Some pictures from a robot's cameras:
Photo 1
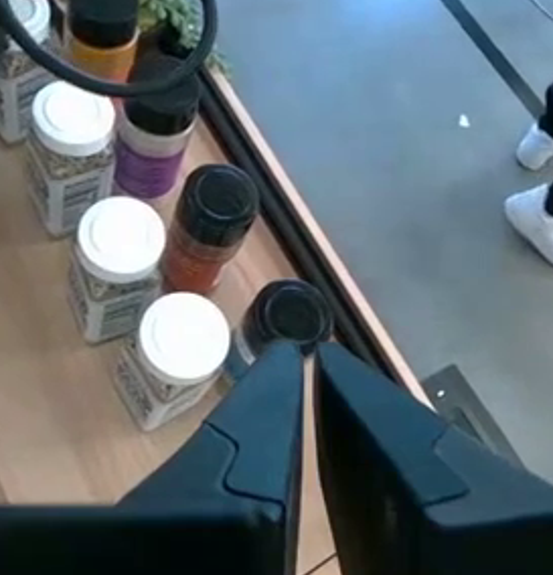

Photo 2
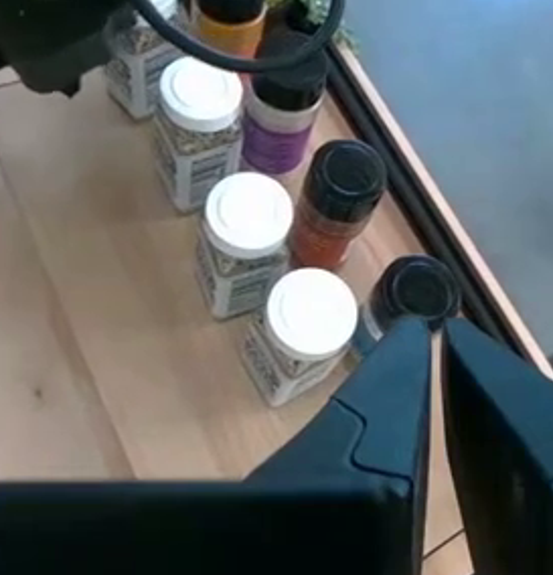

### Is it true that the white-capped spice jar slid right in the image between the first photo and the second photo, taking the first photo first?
yes

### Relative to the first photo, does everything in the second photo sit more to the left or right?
right

